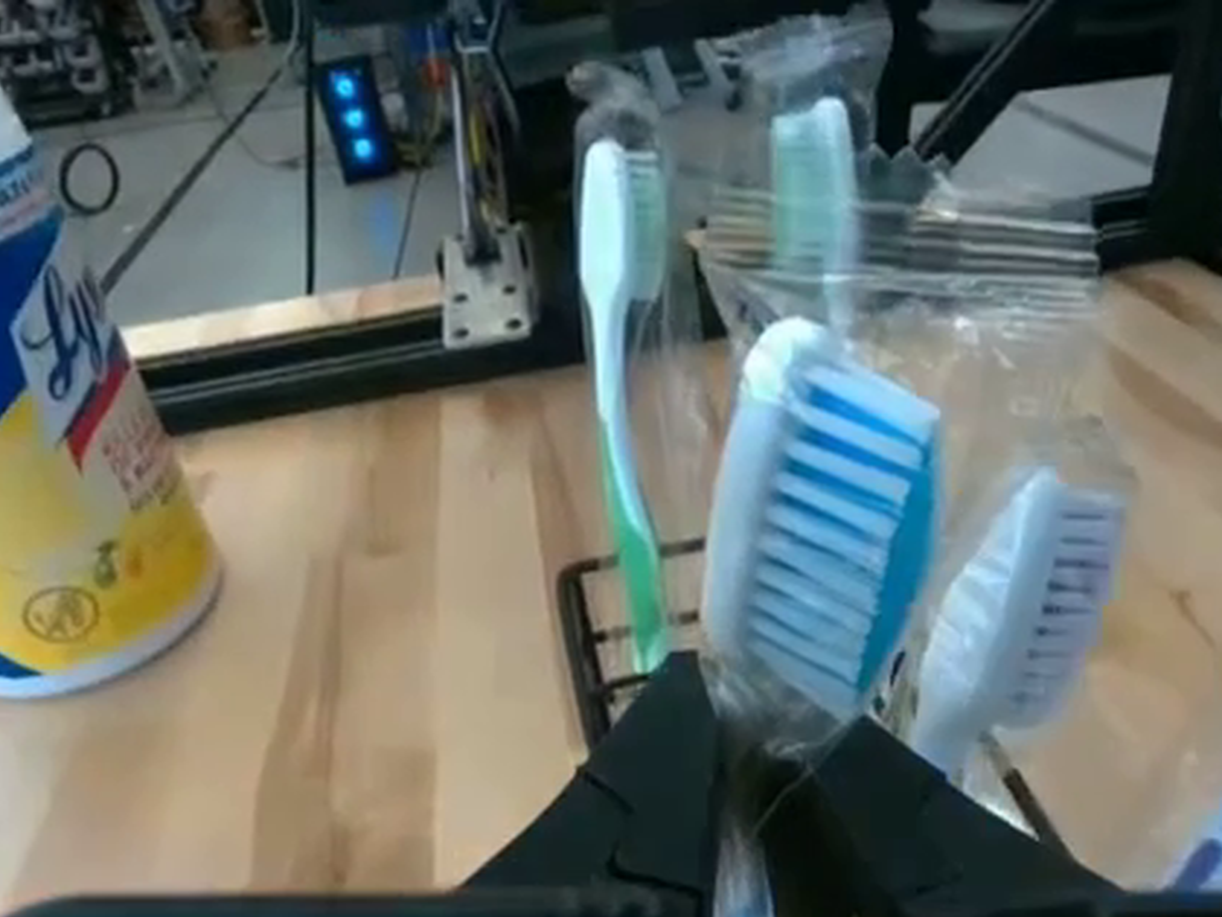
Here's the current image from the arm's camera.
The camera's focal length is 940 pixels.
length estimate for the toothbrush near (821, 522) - 2.9 cm
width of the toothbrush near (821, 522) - 1.9 cm
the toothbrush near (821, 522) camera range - 8.2 cm
